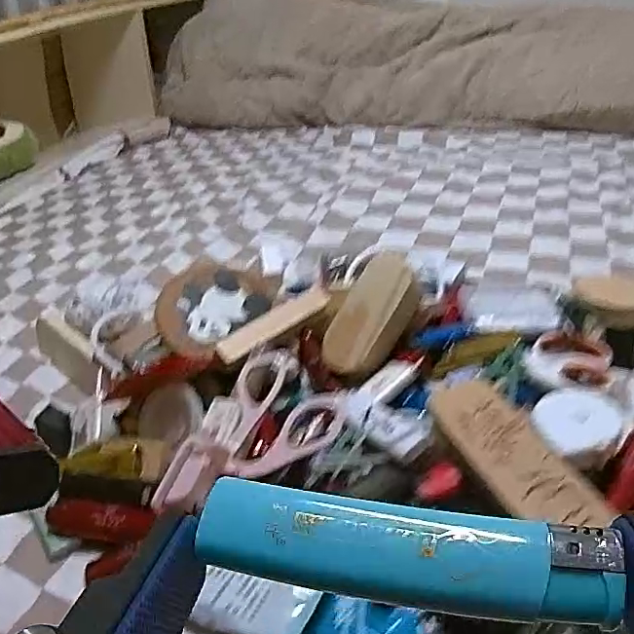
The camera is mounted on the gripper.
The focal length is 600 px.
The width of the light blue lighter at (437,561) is 0.017m.
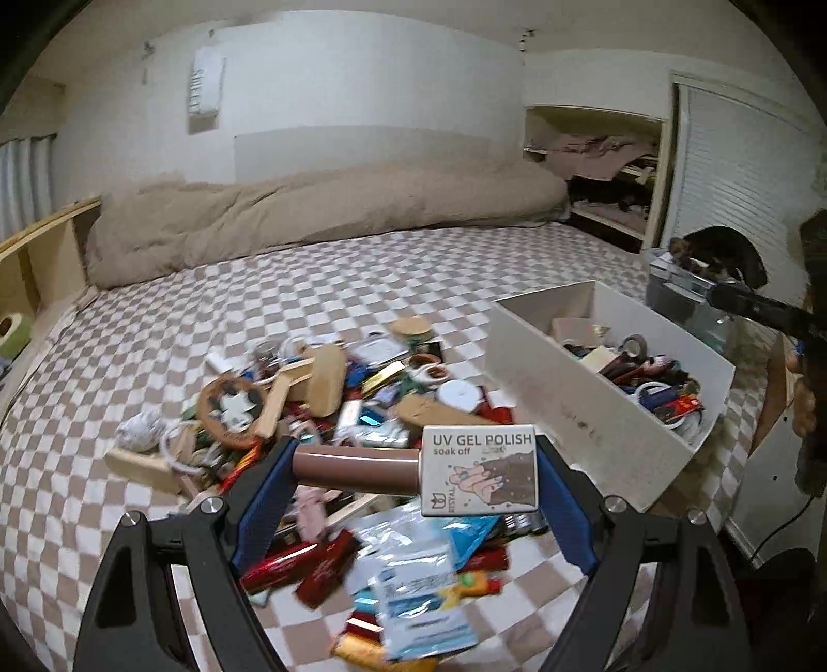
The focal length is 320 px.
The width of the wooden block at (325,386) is 0.039m.
